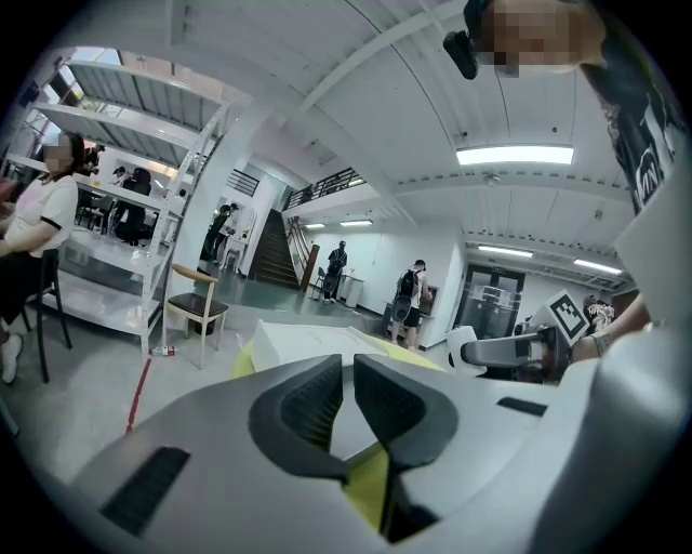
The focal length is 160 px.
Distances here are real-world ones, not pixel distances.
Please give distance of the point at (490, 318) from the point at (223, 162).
about 671 cm

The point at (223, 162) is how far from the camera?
about 113 cm

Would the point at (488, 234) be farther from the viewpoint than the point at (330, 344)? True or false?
true

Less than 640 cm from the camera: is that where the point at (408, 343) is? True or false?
true

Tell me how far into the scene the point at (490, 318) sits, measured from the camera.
about 398 cm

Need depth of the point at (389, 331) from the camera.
about 328 cm

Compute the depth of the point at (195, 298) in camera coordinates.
about 103 cm

